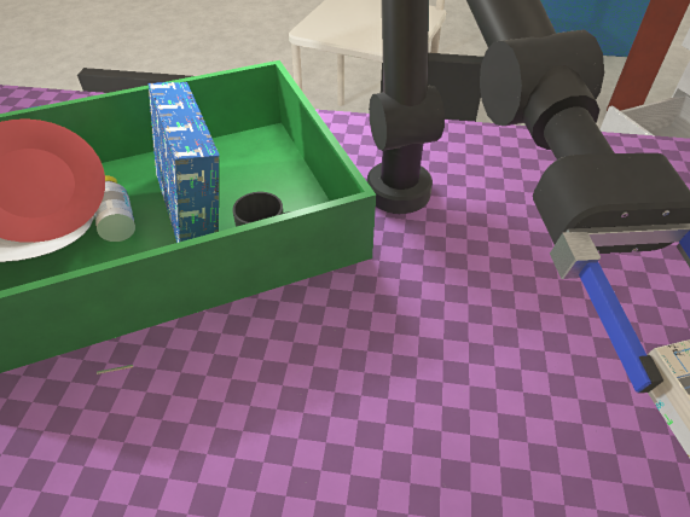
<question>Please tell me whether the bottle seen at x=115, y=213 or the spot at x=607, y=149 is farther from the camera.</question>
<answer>The bottle seen at x=115, y=213.</answer>
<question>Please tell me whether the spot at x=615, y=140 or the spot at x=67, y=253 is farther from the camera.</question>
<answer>The spot at x=615, y=140.</answer>
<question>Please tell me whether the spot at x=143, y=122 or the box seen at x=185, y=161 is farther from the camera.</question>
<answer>The spot at x=143, y=122.</answer>
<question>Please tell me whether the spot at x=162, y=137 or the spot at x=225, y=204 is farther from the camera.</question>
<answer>The spot at x=225, y=204.</answer>
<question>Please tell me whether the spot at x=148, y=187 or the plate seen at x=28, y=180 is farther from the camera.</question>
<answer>The spot at x=148, y=187.</answer>
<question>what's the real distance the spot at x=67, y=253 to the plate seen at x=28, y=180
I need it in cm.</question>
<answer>11.3 cm.</answer>
